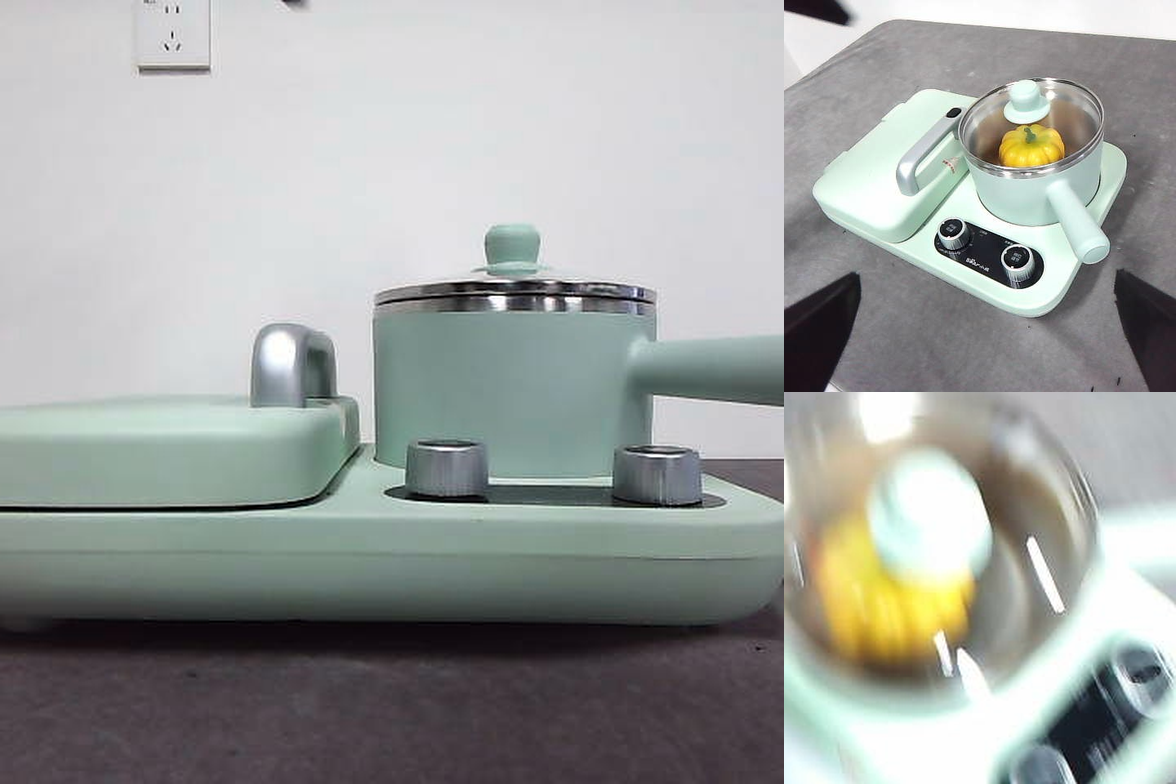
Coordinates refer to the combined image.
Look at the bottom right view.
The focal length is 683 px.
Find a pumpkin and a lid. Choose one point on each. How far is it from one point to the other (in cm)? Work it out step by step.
Pumpkin: pixel (882, 603), depth ≈ 30.4 cm
Lid: pixel (921, 522), depth ≈ 26.3 cm
Difference across the image ≈ 3.5 cm
Depth difference = 30.4 − 26.3 = 4.1 cm
Total distance = √(difference across the image² + depth difference²) = √(3.5² + 4.1²) = 5.4 cm
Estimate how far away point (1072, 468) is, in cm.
31.6
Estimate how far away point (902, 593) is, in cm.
30.4
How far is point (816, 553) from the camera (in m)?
0.304
